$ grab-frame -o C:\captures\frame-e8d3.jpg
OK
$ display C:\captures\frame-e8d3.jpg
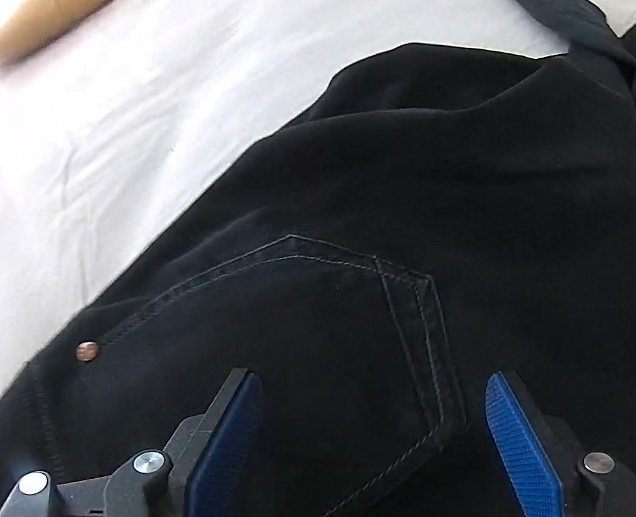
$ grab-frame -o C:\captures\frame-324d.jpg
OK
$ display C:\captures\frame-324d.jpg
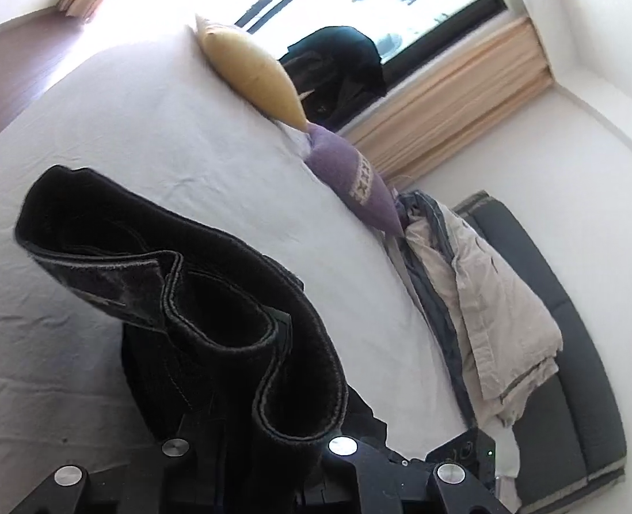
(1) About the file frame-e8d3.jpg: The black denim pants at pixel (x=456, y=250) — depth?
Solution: Roughly 18.5 centimetres from the viewpoint.
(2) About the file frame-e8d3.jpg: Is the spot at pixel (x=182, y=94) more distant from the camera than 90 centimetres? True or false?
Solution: false
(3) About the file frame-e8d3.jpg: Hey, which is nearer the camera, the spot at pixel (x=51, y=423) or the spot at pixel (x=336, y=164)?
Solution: The spot at pixel (x=51, y=423) is closer.
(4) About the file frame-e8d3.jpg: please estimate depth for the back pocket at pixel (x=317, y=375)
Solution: I'd estimate 16.1 centimetres.
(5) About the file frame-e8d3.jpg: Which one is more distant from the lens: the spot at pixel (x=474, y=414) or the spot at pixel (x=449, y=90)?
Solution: The spot at pixel (x=449, y=90) is farther.
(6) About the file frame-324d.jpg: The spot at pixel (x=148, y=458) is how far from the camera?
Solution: The depth is 6.4 centimetres.
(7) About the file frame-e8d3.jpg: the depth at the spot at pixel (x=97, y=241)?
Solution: About 29.2 centimetres.
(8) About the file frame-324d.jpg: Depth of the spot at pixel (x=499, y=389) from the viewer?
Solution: I'd estimate 111.4 centimetres.
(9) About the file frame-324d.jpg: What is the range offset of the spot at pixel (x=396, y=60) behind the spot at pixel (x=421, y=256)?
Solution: Just about 159.0 centimetres.
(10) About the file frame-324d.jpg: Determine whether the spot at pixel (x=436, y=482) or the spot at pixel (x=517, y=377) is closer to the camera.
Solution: That's the spot at pixel (x=436, y=482).
